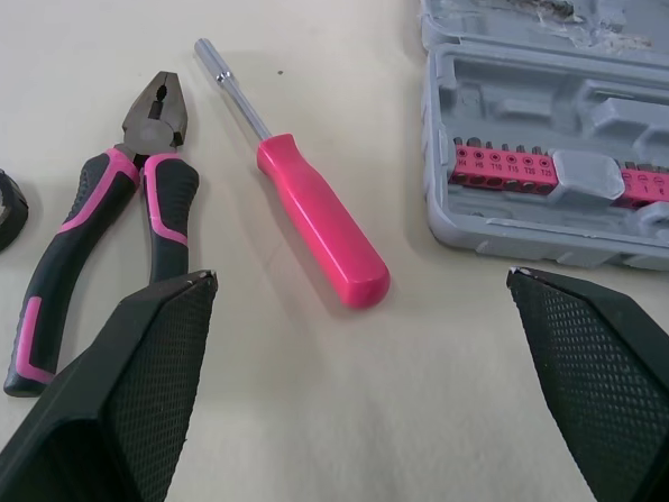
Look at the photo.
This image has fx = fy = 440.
The depth of pixel (287,313) is 177 millimetres.
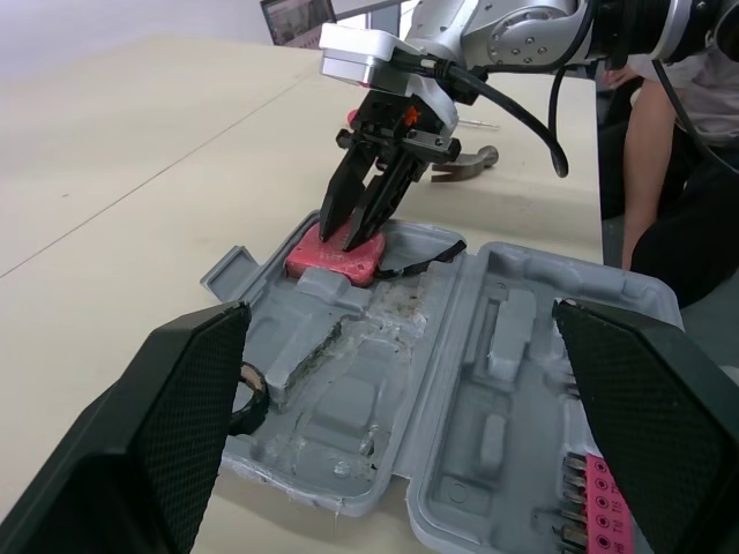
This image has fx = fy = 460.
The depth of pixel (419,19) is 302 millimetres.
